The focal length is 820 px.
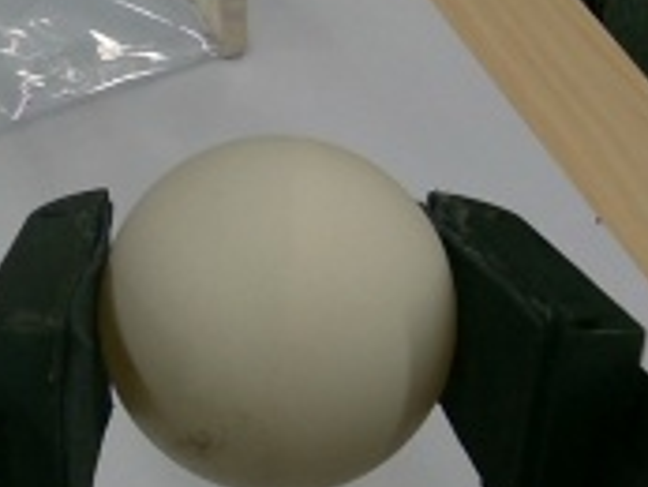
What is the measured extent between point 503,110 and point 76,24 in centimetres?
17.7

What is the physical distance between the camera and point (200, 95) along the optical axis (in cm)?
30.9

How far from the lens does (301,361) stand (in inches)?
2.98

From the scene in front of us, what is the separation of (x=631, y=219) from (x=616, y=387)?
0.31 meters

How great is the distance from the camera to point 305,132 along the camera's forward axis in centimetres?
31.6

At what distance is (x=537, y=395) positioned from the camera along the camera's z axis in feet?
0.25

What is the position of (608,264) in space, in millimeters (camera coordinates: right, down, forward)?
(107, 7, 331)

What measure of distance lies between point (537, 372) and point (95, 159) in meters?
0.24

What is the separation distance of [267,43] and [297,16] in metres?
0.02

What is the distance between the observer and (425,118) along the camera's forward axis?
33.6 cm

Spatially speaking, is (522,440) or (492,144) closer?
(522,440)

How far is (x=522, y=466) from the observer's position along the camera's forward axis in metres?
0.08

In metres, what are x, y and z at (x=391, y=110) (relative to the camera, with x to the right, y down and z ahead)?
(0.026, -0.054, 0.333)

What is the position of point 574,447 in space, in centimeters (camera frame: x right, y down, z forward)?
(2.2, 1.8, 7.7)

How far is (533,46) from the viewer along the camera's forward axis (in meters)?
0.40

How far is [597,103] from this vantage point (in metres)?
0.39

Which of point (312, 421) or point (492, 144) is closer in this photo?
point (312, 421)

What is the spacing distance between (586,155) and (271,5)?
0.15 m

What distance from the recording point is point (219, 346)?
7.5cm

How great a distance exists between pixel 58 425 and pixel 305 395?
0.02 meters
